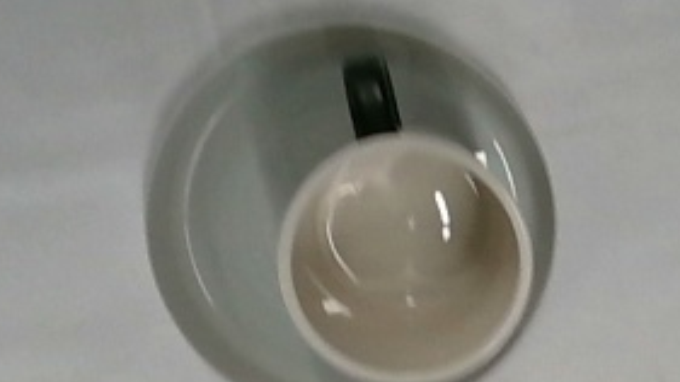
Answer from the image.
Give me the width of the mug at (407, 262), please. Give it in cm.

10.3cm, roughly.

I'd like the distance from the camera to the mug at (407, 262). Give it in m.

Depth: 0.438m.

